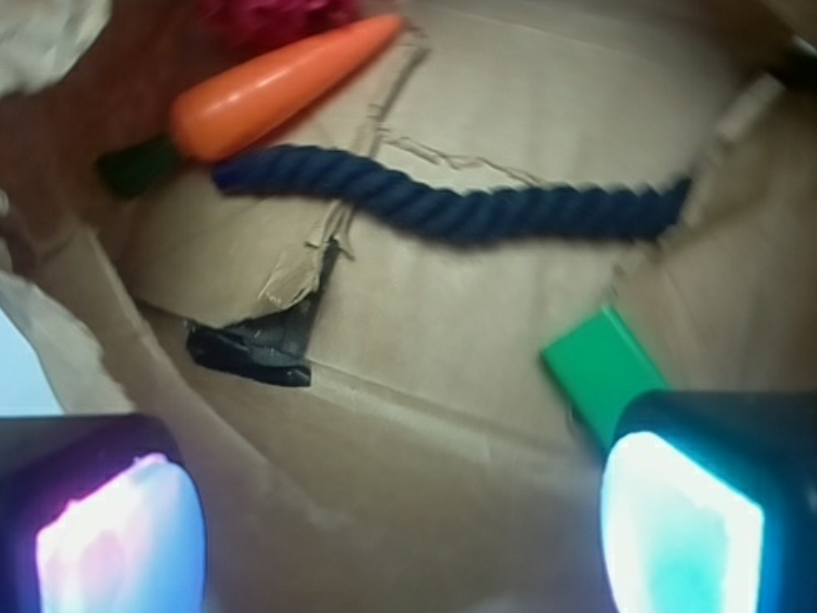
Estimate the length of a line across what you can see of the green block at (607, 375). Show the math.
Physical span ~ 3.0 cm
Opposite edges: (571, 401), (643, 350)
Span in pixels = sqrt((643 - 571)**2 + (401 - 350)**2) = 88 px
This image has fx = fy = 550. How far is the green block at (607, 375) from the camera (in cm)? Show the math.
Depth = focal length * physical span / span in pixels = 550 * 3.0 / 88 = 18.8 cm
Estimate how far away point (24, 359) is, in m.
0.223
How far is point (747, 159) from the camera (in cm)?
18.8
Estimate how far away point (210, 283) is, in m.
0.217
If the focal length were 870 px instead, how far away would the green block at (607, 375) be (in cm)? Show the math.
Depth = focal length * physical span / span in pixels = 870 * 3.0 / 88 = 29.7 cm
